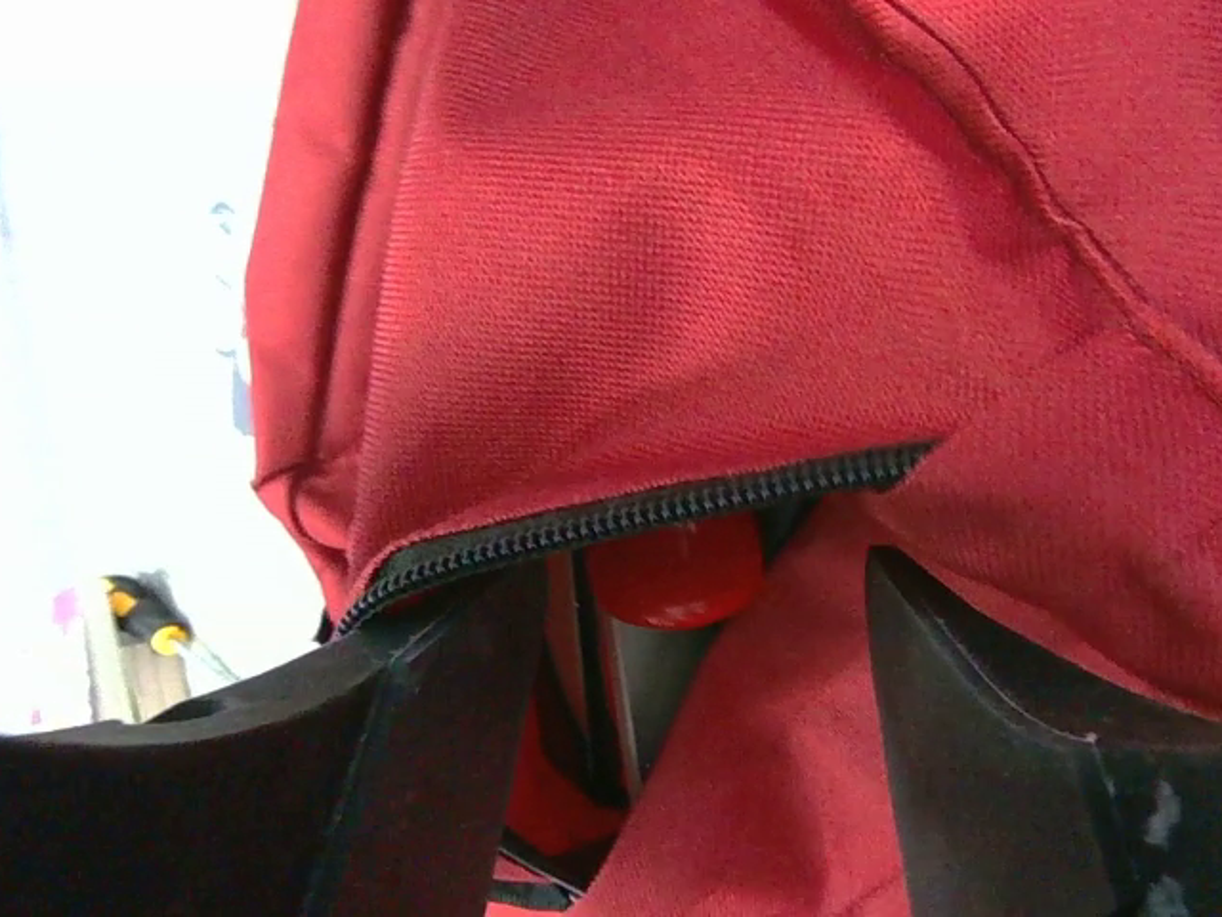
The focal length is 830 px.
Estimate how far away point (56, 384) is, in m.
0.648
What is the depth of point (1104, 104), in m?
0.121
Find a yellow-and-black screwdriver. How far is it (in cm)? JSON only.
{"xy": [144, 616], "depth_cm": 51.0}
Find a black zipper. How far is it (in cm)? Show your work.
Location: (447, 558)
Edge pixels: (365, 593), (918, 443)
Size in pixels = sqrt((918 - 365)**2 + (593 - 443)**2) = 573 px
Physical size ~ 7.9 cm
Depth = focal length * physical size / size in pixels = 830 * 7.9 / 573 = 11.4 cm
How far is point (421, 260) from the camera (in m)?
0.129
